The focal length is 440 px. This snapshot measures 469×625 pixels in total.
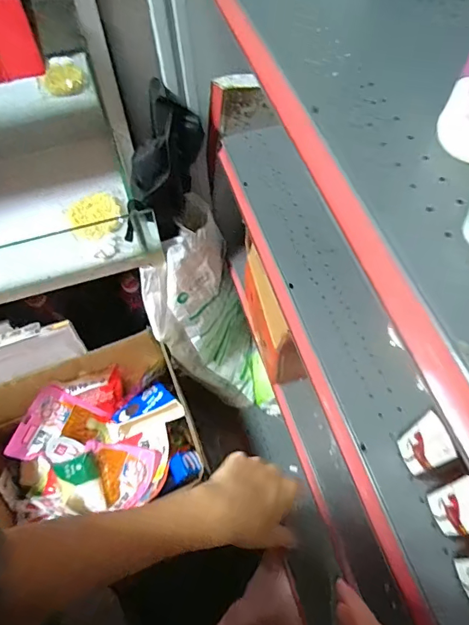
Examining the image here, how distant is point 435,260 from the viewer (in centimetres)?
30.0

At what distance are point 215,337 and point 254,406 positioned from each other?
9.82 inches

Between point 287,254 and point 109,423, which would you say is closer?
point 287,254

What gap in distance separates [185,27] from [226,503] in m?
0.752

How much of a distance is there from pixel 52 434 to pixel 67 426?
43 millimetres

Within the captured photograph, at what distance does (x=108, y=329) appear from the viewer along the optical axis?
1252 millimetres

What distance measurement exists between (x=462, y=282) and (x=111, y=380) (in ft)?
3.497

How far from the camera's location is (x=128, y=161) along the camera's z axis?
0.904m

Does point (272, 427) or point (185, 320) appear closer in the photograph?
point (185, 320)

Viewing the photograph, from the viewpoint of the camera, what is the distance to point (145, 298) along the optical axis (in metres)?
1.004

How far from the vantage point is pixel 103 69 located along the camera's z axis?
773 millimetres

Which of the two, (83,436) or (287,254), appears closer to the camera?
(287,254)

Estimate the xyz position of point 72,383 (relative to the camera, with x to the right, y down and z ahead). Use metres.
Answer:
(-0.429, 0.187, 1.152)

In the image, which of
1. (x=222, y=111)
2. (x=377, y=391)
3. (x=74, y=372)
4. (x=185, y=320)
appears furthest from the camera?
(x=74, y=372)

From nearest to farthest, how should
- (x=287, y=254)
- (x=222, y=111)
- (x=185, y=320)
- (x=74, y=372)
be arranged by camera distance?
(x=287, y=254), (x=222, y=111), (x=185, y=320), (x=74, y=372)

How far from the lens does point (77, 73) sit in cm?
130.8

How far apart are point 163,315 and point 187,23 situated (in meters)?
0.587

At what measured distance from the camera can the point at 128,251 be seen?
2.953ft

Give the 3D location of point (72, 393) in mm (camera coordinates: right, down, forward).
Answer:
(-438, 219, 1177)

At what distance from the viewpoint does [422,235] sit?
30.9cm

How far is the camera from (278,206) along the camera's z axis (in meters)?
0.700

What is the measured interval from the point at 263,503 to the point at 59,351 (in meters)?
0.786

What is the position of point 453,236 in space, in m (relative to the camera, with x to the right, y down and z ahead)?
(0.154, -0.053, 0.306)
